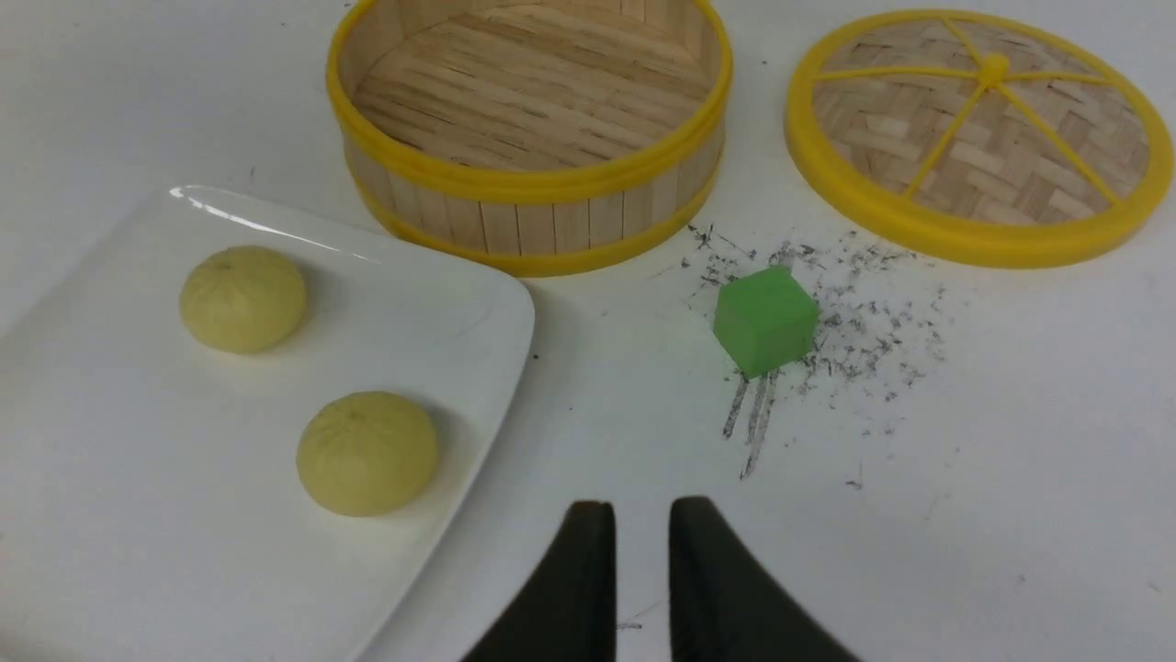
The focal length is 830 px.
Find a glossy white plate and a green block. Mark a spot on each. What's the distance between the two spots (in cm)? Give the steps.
Glossy white plate: pixel (177, 559), depth: about 34.1 cm
Green block: pixel (765, 313), depth: about 38.2 cm
Offset across the image: about 26.7 cm
Depth offset = 38.2 - 34.1 = 4.1 cm
Straight-line distance = sqrt(offset across the image^2 + depth offset^2) = sqrt(26.7^2 + 4.1^2) = 27.0 cm
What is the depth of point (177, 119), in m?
0.53
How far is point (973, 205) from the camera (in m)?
0.45
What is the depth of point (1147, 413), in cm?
39.1
